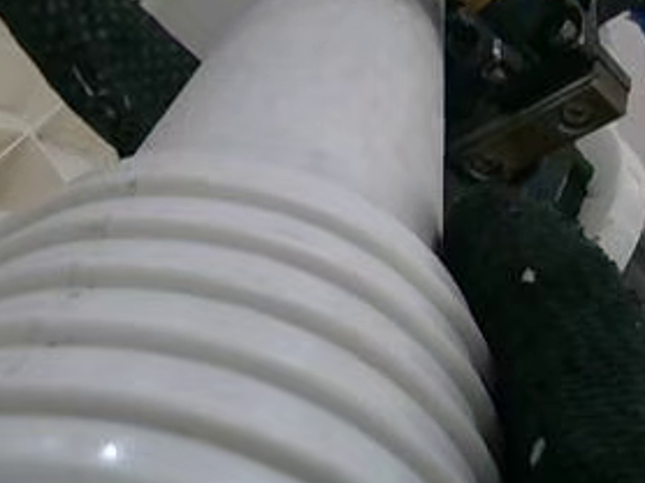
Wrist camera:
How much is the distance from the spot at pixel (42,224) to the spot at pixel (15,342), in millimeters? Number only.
15

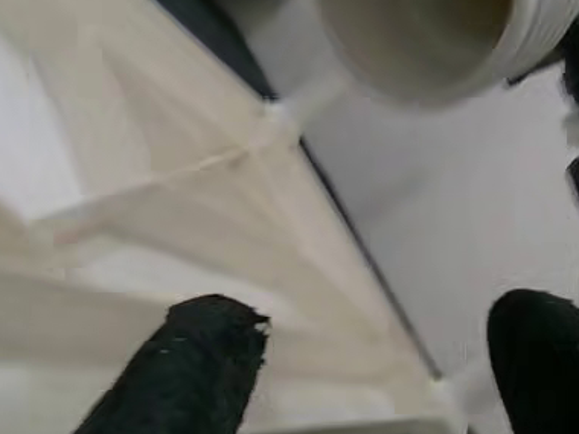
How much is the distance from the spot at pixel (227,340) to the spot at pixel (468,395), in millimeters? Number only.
462

